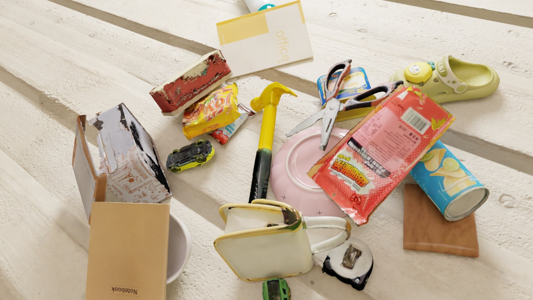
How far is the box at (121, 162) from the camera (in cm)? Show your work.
Edge pixels: (120, 103), (148, 203)
Actual size ≈ 19.4 cm
Size in pixels = √((148 − 120)² + (203 − 103)²) = 104 px
Focal length ≈ 380 px
Depth = focal length × actual size ÷ size in pixels = 380 × 19.4 ÷ 104 = 70.9 cm
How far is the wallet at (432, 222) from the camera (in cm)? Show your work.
Edge pixels: (403, 220), (475, 220)
Actual size ≈ 10.8 cm
Size in pixels = 475 − 403 = 72 px
Depth = focal length × actual size ÷ size in pixels = 380 × 10.8 ÷ 72 = 57.0 cm
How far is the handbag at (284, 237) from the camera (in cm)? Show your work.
Edge pixels: (214, 240), (347, 239)
Actual size ≈ 18.7 cm
Size in pixels = √((347 − 214)² + (240 − 239)²) = 133 px
Depth = focal length × actual size ÷ size in pixels = 380 × 18.7 ÷ 133 = 53.4 cm
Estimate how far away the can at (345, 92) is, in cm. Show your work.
Edge pixels: (320, 98), (371, 87)
Actual size ≈ 10.1 cm
Size in pixels = √((371 − 320)² + (98 − 87)²) = 52 px
Depth = focal length × actual size ÷ size in pixels = 380 × 10.1 ÷ 52 = 73.8 cm
